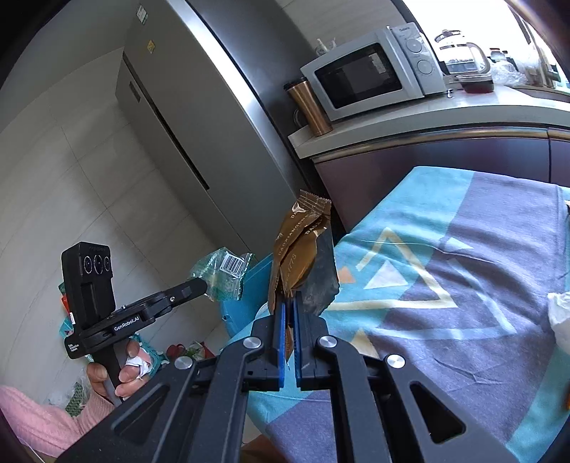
Input: Camera-to-pixel (209, 198) range?
Output: 102.3 cm
Input: Camera-to-pixel (110, 213) range?
Output: 98.9 cm
Input: Camera-to-pixel (304, 339) range?
Output: 8.4 cm
Input: Camera-to-gold packet located at (303, 253) range?
Output: 11.8 cm
Input: Camera-to-pixel (278, 251) range?
Output: 12.9 cm
